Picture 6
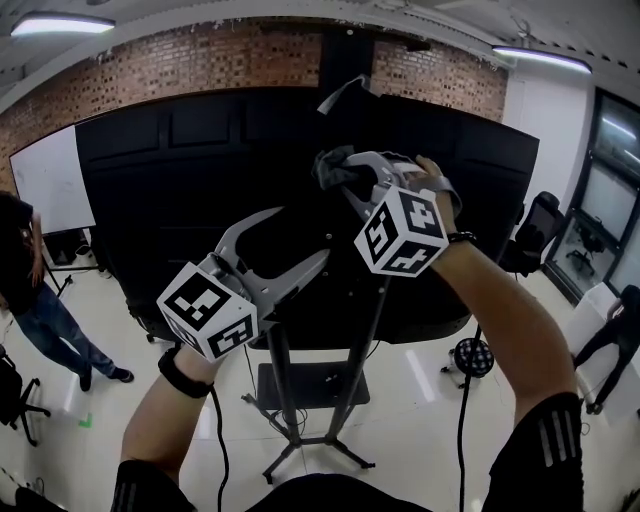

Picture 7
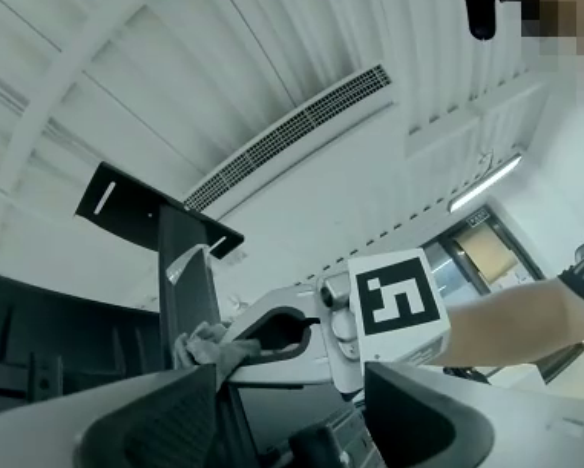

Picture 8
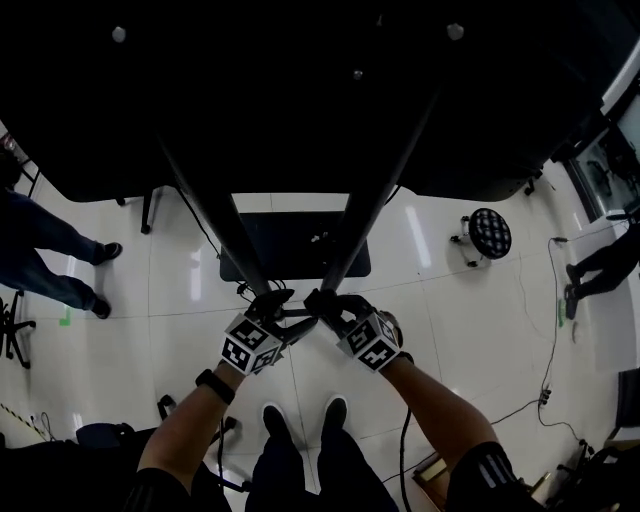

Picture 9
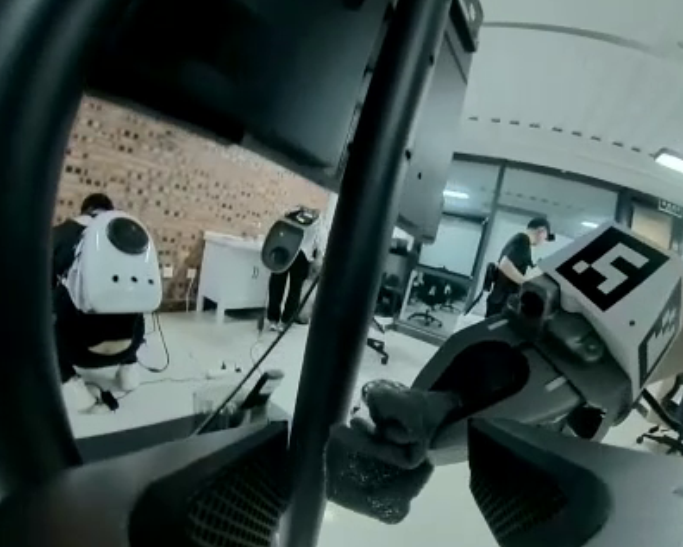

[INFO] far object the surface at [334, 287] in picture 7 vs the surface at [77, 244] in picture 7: the surface at [77, 244] in picture 7
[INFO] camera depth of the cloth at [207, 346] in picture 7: 163 millimeters
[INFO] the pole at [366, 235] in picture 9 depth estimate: 203 millimeters
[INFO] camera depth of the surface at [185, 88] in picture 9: 162 millimeters
